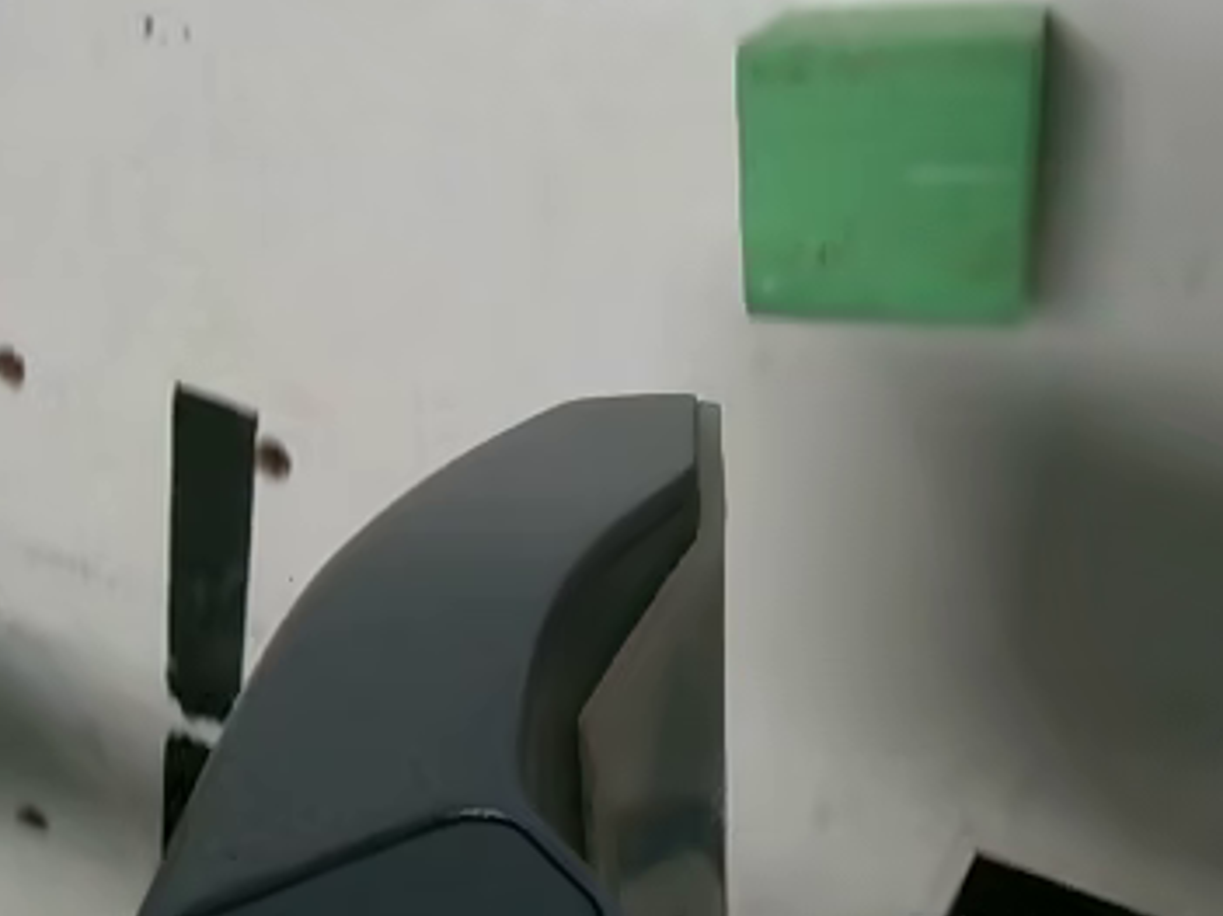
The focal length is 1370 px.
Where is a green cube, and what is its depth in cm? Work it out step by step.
Pixel: (886, 120)
Endpoints: (740, 163), (1036, 163)
Apparent span = 1036 - 740 = 296 px
Physical span ≈ 4.0 cm
Distance from the camera = focal length · physical span / apparent span = 1370 · 4.0 / 296 = 18.5 cm
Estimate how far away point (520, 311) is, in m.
0.256
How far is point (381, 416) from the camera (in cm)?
27.6
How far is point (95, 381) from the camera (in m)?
0.292
